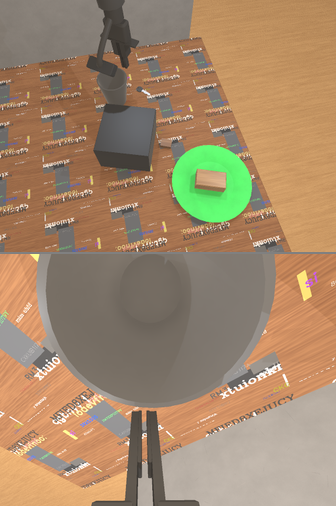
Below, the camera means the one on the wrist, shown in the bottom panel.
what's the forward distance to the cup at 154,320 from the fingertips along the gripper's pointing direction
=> approximately 7.5 cm
